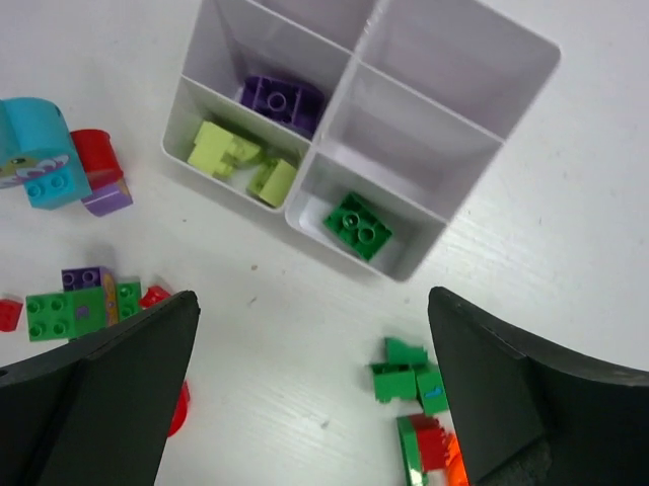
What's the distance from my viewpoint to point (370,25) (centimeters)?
about 21.1 centimeters
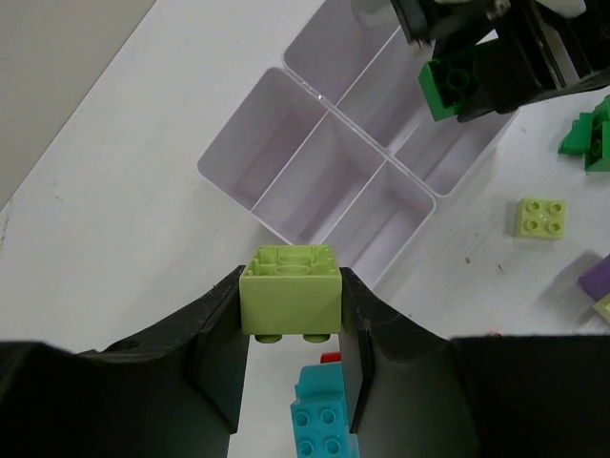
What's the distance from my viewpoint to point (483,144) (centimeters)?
about 34.1 centimeters
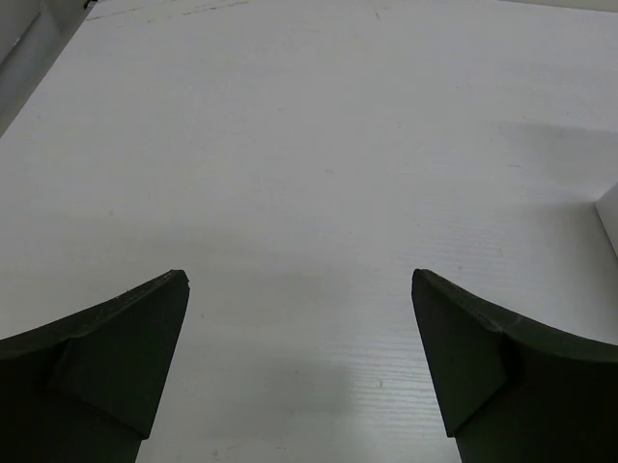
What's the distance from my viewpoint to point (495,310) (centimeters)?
about 9.9 centimeters
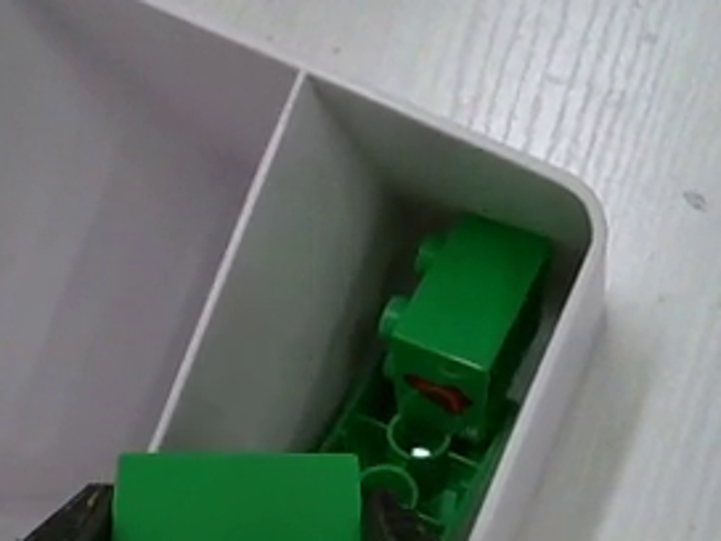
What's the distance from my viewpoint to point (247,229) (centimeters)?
about 15.9 centimeters
